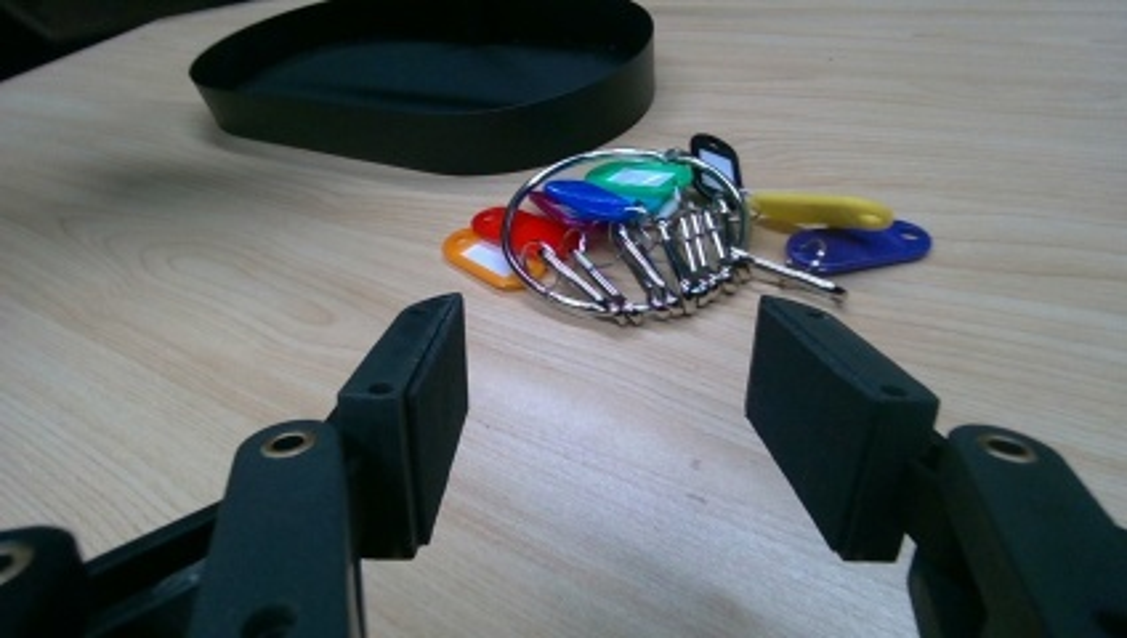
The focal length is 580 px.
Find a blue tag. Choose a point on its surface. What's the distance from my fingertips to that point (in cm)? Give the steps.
Where the fingertips would meet: pixel (608, 352), depth ≈ 11.2 cm
Blue tag: pixel (827, 251), depth ≈ 18.7 cm
Ahead = object depth - fingertip depth = 18.7 - 11.2 = 7.5 cm
Right of the fingertips ≈ 7.7 cm
Down from the fingertips ≈ -2.8 cm
Distance = √(ahead² + right² + down²) = √(7.5² + 7.7² + (-2.8)²) = 11.1 cm
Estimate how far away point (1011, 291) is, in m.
0.17
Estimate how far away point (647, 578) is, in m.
0.13
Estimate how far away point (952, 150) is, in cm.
22.9
